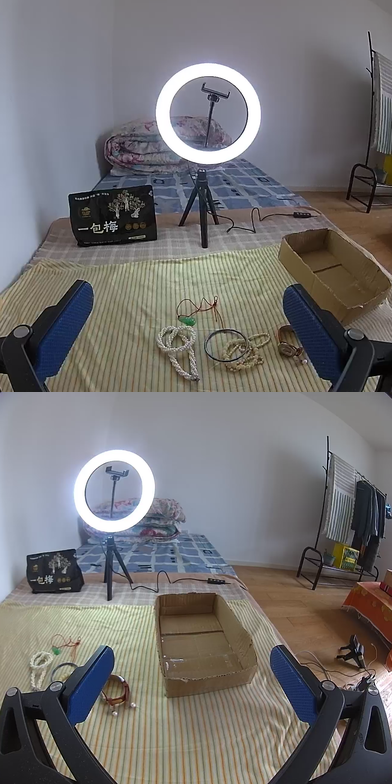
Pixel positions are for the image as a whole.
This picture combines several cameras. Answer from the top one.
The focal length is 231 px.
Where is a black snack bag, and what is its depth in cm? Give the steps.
Location: (112, 215)
Endpoints: (110, 189), (115, 244)
Apparent size = sqrt((115 - 110)^2 + (244 - 189)^2) = 55 px
Physical size: about 14.8 cm
Depth = focal length * physical size / apparent size = 231 * 14.8 / 55 = 62.2 cm
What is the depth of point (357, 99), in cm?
156.6
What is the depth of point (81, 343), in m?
0.318
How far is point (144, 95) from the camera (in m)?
1.544
